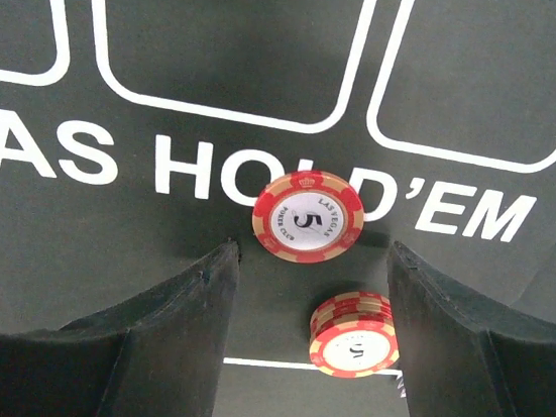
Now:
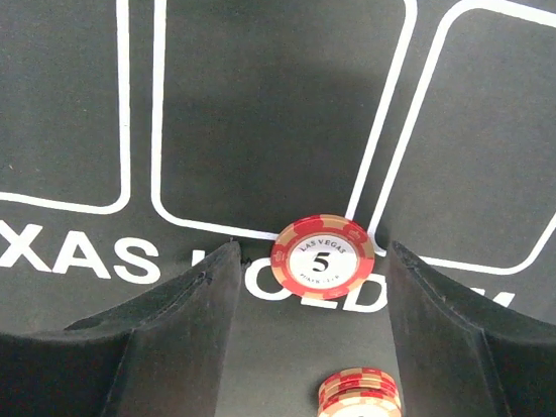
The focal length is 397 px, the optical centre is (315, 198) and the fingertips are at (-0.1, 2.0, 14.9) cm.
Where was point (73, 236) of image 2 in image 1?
[2, 117]
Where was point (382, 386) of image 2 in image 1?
[383, 310]
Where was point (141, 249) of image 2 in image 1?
[92, 137]
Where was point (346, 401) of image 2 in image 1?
[342, 325]
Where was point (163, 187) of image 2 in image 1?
[112, 50]
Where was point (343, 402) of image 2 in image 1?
[339, 327]
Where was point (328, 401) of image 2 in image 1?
[321, 328]
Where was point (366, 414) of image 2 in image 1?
[365, 342]
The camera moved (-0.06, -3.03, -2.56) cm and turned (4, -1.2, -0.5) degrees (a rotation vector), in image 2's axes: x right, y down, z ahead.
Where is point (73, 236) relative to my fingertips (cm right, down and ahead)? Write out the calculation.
Same point in image 1: (2, 117)
Lens distortion: small
With the camera's turn undone = (2, 117) rotated by (-4, 1.2, 0.5) degrees = (19, 144)
Parallax in y = 144 - 236 = -92 px
Pixels from centre = 144 - 198 = -54 px
Depth = (focal length * move down - pixels from centre * move ahead) / parallax = (397 * (-3.03) - (-54) * (-2.56)) / (-92) = (-1202.91 - 138.24) / (-92) = -1341.15 / (-92) = 14.6 cm
Right of the camera = (x - centre x) * depth / focal length = (73 - 315) * 14.6 / 397 = -8.9 cm
Down from the camera = (y - centre y) * depth / focal length = (236 - 198) * 14.6 / 397 = 1.4 cm
Offset = (right, down, depth) - fingertips = (-8.9, 1.4, 14.6) - (-0.1, 2.0, 14.9) = (-8.8, -0.6, -0.3) cm
Is that point where the fingertips would close? no
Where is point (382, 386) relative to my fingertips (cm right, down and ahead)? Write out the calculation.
Same point in image 1: (383, 310)
Lens distortion: small
With the camera's turn undone = (383, 310) rotated by (-4, 1.2, 0.5) degrees = (392, 342)
Parallax in y = 342 - 386 = -44 px
Pixels from centre = 342 - 198 = 144 px
Depth = (focal length * move down - pixels from centre * move ahead) / parallax = (397 * (-3.03) - 144 * (-2.56)) / (-44) = (-1202.91 - (-368.64)) / (-44) = -834.27 / (-44) = 19.0 cm
Right of the camera = (x - centre x) * depth / focal length = (382 - 315) * 19.0 / 397 = 3.2 cm
Down from the camera = (y - centre y) * depth / focal length = (386 - 198) * 19.0 / 397 = 9.0 cm
Offset = (right, down, depth) - fingertips = (3.2, 9.0, 19.0) - (-0.1, 2.0, 14.9) = (3.3, 7.0, 4.1) cm
Is that point where the fingertips would close? no
